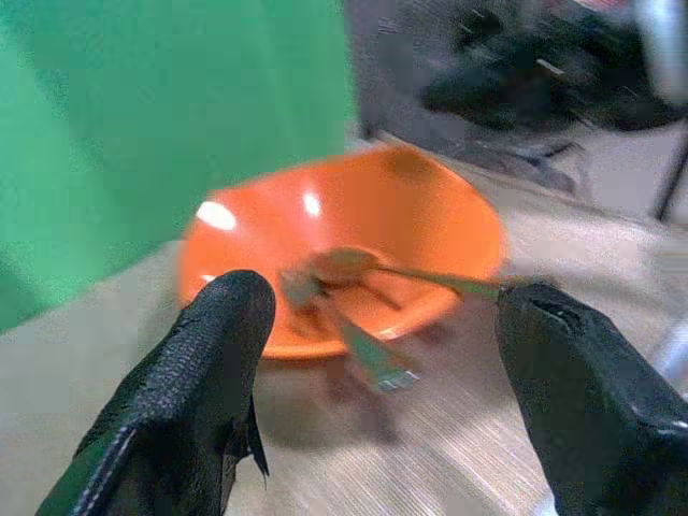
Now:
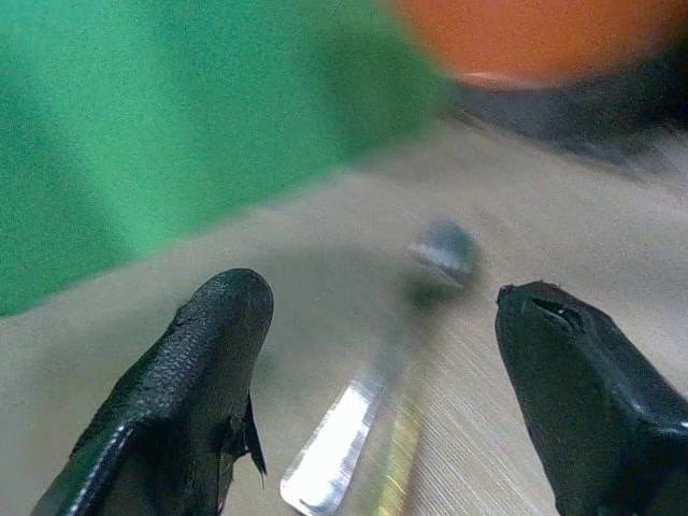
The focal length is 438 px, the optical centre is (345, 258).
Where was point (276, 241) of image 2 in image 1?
hidden
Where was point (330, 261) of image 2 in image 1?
hidden
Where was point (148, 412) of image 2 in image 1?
on the gripper
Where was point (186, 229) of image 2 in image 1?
[106, 272]
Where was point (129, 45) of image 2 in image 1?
[17, 95]
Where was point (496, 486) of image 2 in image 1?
[419, 484]
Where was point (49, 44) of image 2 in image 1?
out of view
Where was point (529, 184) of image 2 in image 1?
hidden
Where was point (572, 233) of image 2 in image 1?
hidden
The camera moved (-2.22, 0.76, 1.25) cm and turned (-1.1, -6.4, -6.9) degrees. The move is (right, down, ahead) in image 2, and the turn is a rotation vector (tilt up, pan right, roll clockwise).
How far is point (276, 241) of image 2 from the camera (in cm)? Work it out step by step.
In image 1: hidden, so can't triangulate
Estimated depth ≈ 37.7 cm
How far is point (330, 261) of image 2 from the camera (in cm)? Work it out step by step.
In image 1: hidden, so can't triangulate
Estimated depth ≈ 34.4 cm
